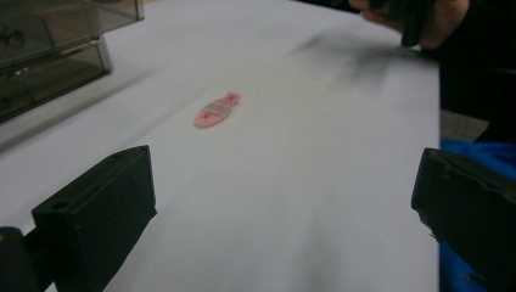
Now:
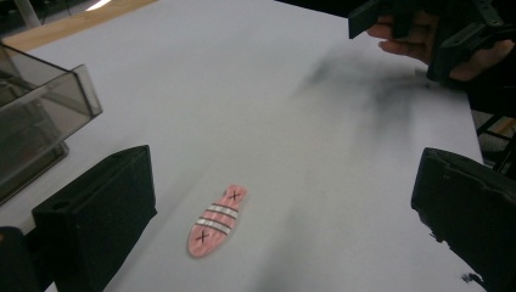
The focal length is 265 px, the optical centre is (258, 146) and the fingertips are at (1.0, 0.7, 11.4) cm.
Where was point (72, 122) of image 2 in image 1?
[118, 21]
